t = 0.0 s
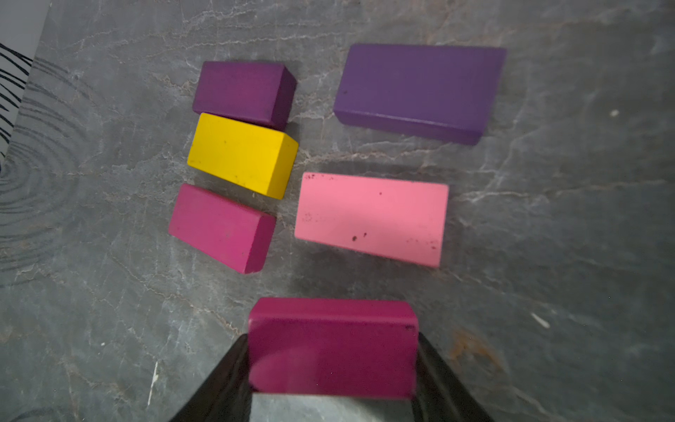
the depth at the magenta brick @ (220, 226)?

About 4.9 inches from the camera.

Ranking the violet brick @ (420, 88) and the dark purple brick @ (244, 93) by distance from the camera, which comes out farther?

The more distant is the dark purple brick.

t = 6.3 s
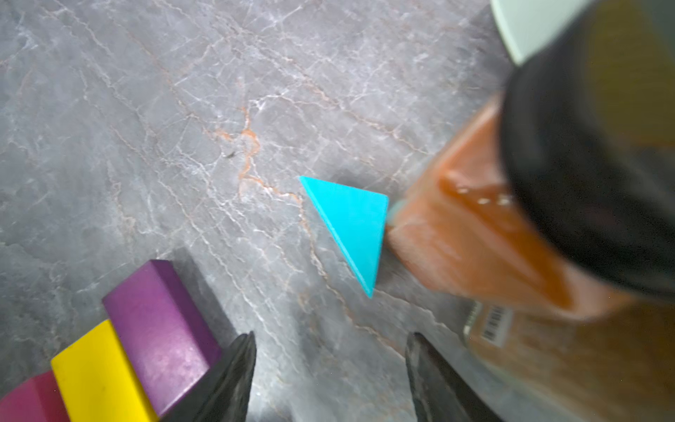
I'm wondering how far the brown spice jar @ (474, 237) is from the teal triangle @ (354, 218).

They're about 2.2 inches apart.

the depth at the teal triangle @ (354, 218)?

Roughly 4.0 inches from the viewpoint.

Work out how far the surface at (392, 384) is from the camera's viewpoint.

It's about 4.5 inches away.

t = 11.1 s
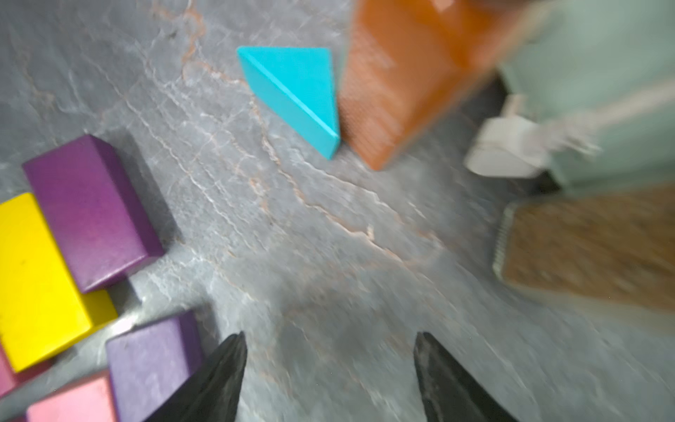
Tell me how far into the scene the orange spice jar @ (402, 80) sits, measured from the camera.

About 2.8 inches.

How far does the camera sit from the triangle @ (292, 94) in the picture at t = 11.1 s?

The triangle @ (292, 94) in the picture at t = 11.1 s sits about 4.1 inches away.

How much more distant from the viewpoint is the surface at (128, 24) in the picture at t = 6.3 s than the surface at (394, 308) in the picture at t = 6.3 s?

It's 1.8 inches deeper.

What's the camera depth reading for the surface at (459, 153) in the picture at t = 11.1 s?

Somewhere near 5.7 inches.

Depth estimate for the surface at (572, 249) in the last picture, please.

Its depth is about 3.9 inches.

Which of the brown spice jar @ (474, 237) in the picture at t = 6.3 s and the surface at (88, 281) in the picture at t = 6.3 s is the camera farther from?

It would be the surface at (88, 281) in the picture at t = 6.3 s.

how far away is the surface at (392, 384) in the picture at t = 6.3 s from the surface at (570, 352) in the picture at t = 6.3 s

That's roughly 2.9 inches.

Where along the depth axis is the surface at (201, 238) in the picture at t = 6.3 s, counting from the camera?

5.2 inches from the camera.

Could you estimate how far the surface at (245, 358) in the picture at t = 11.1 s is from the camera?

3.8 inches or so.

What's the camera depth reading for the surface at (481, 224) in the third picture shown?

Its depth is about 5.5 inches.

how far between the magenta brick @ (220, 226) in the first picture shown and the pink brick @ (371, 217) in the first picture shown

It's about 3.1 inches.

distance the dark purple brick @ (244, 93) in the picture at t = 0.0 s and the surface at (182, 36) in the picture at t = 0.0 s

3.8 inches or so.

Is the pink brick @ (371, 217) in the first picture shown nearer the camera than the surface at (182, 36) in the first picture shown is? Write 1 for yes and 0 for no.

1

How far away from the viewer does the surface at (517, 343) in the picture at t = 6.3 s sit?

It's roughly 3.3 inches from the lens.

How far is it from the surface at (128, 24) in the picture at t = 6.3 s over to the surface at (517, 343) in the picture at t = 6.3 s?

~11.0 inches

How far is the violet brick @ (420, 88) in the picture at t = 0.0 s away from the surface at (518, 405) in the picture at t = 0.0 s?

Estimated: 4.5 inches.

